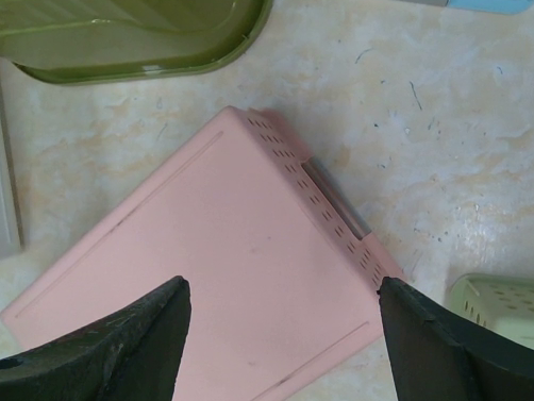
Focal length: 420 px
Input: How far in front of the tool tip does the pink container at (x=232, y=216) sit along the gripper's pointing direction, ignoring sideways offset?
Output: 11.3 cm
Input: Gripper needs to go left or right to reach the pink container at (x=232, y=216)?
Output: Left
